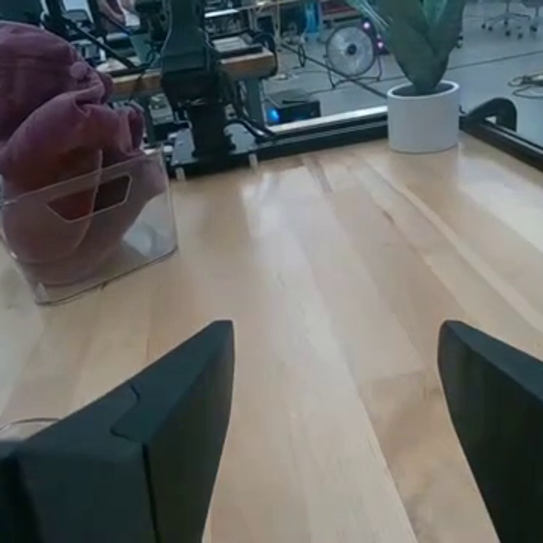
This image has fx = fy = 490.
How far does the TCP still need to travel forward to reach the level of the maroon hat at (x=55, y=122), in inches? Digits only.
12.6
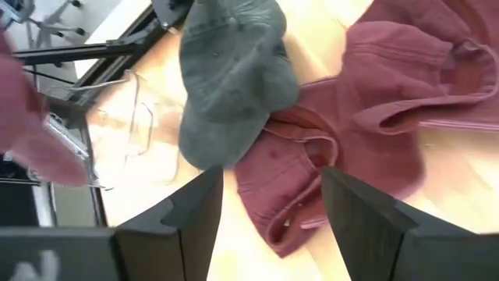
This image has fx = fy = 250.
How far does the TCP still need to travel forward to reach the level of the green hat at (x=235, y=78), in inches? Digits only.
6.9
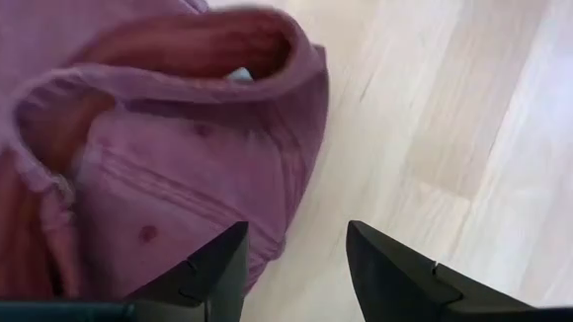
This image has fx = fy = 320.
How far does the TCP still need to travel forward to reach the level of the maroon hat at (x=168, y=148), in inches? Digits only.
1.9
